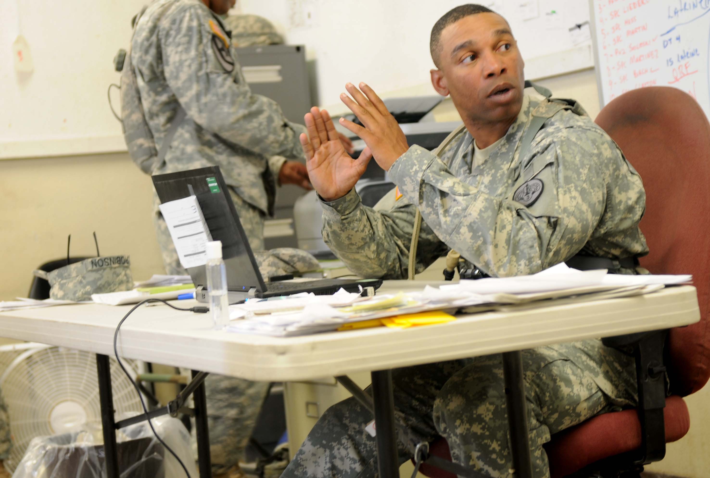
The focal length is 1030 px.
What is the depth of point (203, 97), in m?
2.752
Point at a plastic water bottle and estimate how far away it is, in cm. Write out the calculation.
Position in the image: (217, 285)
Endpoints: (214, 240), (221, 327)
Size in the image = √((221 − 214)² + (327 − 240)²) = 87 px
Real size ≈ 12.9 cm
Distance from the camera = focal length × real size ÷ size in the image = 1030 × 12.9 ÷ 87 = 152.7 cm
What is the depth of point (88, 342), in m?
1.679
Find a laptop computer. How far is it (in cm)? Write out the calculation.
Position in the image: (236, 240)
Endpoints: (157, 174), (357, 291)
Size in the image = √((357 − 157)² + (291 − 174)²) = 232 px
Real size ≈ 39.7 cm
Distance from the camera = focal length × real size ÷ size in the image = 1030 × 39.7 ÷ 232 = 176.3 cm
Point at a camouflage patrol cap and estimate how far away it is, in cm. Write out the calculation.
Position in the image: (89, 278)
Endpoints: (35, 274), (130, 271)
Size in the image = √((130 − 35)² + (274 − 271)²) = 95 px
Real size ≈ 19.7 cm
Distance from the camera = focal length × real size ÷ size in the image = 1030 × 19.7 ÷ 95 = 213.6 cm
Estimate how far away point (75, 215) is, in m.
3.909
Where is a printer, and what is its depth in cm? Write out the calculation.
Position in the image: (374, 175)
Endpoints: (297, 240), (442, 97)
Size in the image = √((442 − 297)² + (240 − 97)²) = 204 px
Real size ≈ 57.0 cm
Distance from the camera = focal length × real size ÷ size in the image = 1030 × 57.0 ÷ 204 = 287.8 cm
